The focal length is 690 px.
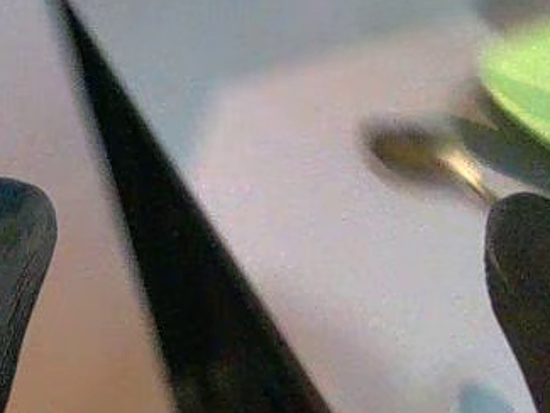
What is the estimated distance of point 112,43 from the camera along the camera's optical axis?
1.611 feet

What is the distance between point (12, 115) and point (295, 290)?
0.422ft

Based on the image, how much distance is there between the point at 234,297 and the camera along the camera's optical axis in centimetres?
30.8

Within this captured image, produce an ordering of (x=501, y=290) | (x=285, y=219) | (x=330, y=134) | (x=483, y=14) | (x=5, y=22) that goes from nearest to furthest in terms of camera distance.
(x=501, y=290), (x=5, y=22), (x=285, y=219), (x=330, y=134), (x=483, y=14)

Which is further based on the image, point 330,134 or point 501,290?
point 330,134

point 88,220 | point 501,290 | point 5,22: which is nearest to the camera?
point 501,290

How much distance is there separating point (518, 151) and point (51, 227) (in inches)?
10.96

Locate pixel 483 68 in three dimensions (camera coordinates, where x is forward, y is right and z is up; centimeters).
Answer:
(36.7, 10.7, 7.2)

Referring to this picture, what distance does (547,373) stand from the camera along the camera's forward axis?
9.1 centimetres

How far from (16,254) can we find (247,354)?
235mm

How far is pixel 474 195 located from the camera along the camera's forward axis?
0.314 meters

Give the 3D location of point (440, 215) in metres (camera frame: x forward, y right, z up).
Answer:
(0.306, 0.070, -0.003)

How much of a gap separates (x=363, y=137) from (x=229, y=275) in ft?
0.345

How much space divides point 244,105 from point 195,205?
88 mm

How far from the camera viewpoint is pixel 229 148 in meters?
0.367

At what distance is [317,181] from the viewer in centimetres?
33.5

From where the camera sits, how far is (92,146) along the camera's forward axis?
0.814ft

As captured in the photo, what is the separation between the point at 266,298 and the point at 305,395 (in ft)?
0.136

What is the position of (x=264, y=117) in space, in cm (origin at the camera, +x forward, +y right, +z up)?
(38.6, -0.6, 5.0)

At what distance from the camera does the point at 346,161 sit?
345mm

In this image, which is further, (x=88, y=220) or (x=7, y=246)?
(x=88, y=220)

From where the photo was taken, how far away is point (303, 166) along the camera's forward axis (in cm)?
34.5

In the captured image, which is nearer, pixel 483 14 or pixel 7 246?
pixel 7 246
